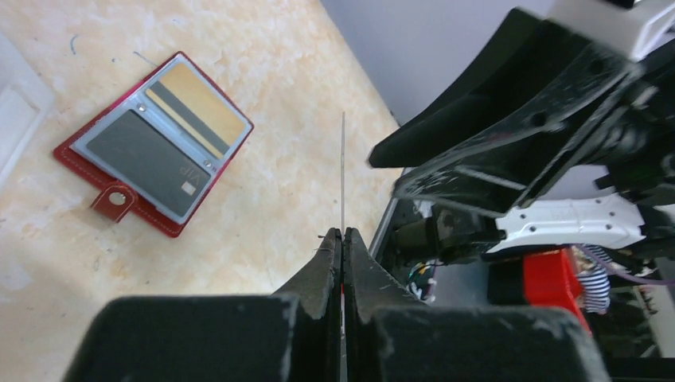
What distance separates the surface at (19, 295) from the camera?
A. 80.5 centimetres
B. 20.5 centimetres
C. 10.4 centimetres
D. 40.6 centimetres
Answer: B
depth check: the surface at (455, 135) beyond the surface at (32, 21)?
A. No
B. Yes
Answer: A
Is the surface at (378, 240) more than 60 centimetres from where the picture was taken?
A. No
B. Yes
Answer: A
